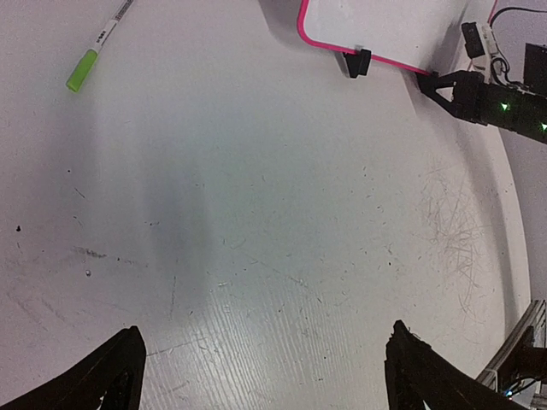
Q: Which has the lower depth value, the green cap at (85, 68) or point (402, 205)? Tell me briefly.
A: The nearer one is the green cap at (85, 68).
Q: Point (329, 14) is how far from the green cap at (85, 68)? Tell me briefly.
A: Around 24.0 centimetres.
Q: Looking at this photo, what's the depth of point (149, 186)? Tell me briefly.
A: Roughly 21.4 centimetres from the viewpoint.
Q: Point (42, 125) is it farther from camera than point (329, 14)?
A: no
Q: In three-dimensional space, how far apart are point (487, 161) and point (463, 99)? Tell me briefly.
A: About 22.0 centimetres.
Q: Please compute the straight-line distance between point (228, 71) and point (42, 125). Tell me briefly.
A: I'd say 17.8 centimetres.
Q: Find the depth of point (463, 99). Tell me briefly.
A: Maybe 30.5 centimetres.
